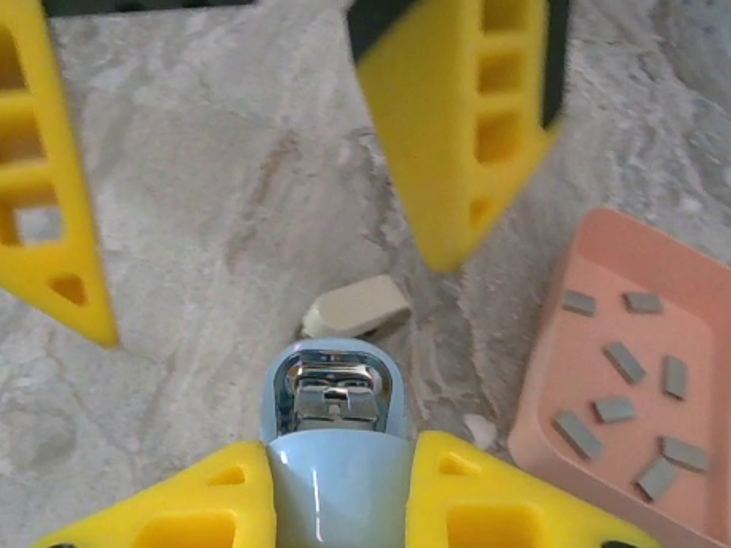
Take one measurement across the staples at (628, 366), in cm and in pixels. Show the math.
Physical size ≈ 2.7 cm
Opposite edges: (610, 344), (640, 380)
Apparent size = √((640 − 610)² + (380 − 344)²) = 47 px
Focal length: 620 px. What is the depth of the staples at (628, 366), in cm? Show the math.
Distance from the camera = focal length × physical size / apparent size = 620 × 2.7 / 47 = 35.6 cm
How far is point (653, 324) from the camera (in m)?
0.405
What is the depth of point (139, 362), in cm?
31.1
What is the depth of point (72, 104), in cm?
39.7
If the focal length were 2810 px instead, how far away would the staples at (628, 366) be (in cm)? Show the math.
Distance from the camera = focal length × physical size / apparent size = 2810 × 2.7 / 47 = 161.4 cm
